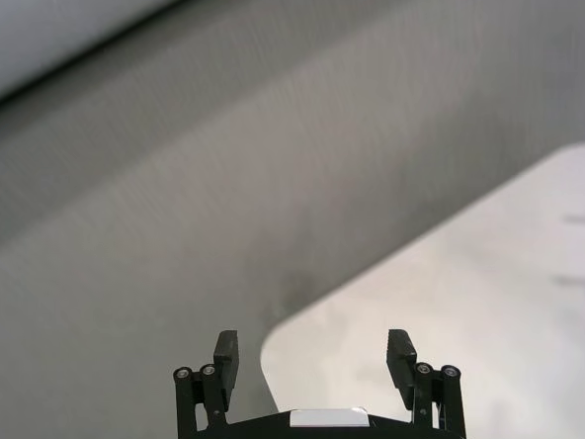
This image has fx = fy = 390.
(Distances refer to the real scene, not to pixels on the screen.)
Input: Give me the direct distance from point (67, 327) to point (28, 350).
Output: 48 mm.
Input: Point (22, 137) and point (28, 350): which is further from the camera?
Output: Point (28, 350).
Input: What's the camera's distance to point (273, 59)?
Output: 470 mm.
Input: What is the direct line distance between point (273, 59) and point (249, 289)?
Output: 331 mm.
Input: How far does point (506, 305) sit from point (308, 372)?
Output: 255 mm.
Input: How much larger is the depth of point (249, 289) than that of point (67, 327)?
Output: 133 mm.
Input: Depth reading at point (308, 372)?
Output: 494 mm.
